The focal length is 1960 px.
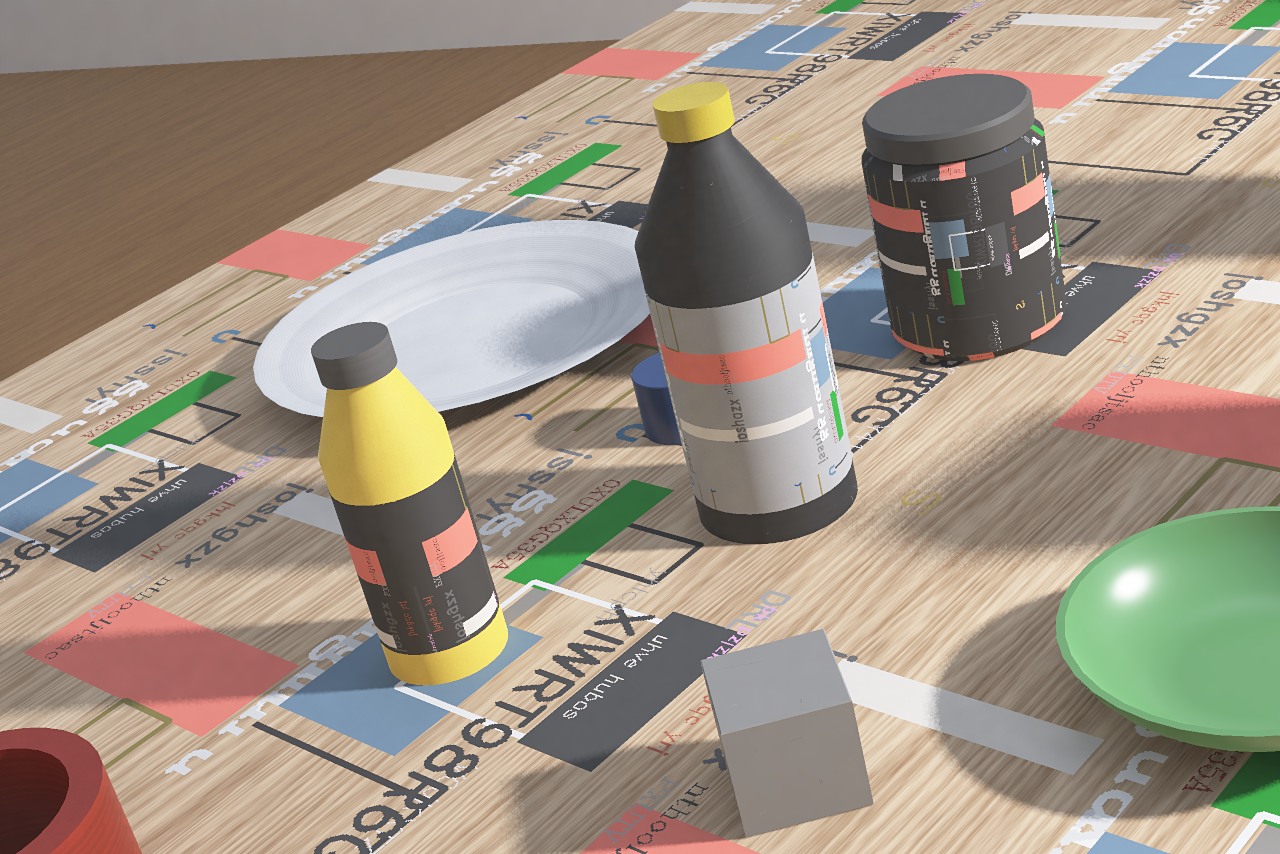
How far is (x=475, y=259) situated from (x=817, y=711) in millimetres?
553

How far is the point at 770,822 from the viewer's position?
2.154 feet

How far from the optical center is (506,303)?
1.09 m

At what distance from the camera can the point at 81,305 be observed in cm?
308.9

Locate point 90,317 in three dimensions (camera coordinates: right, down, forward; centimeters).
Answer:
(-84.9, -16.9, 303.3)

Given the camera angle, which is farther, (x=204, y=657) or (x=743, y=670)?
(x=204, y=657)

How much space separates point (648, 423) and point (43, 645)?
11.44 inches

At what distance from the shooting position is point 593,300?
1.06 meters

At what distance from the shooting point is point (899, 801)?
658mm

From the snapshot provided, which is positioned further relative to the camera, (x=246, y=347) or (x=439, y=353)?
(x=246, y=347)

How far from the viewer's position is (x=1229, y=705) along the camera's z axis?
0.66 metres

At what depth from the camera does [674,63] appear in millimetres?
1417

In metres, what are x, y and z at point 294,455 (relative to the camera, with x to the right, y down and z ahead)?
(-0.174, 0.014, 0.990)

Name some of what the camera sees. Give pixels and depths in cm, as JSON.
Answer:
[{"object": "plate", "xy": [472, 312], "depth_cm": 108.9}]

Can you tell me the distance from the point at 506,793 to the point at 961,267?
336 millimetres

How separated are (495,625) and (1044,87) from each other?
0.60 m

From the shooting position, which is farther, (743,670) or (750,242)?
(750,242)

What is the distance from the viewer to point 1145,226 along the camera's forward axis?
1.01m
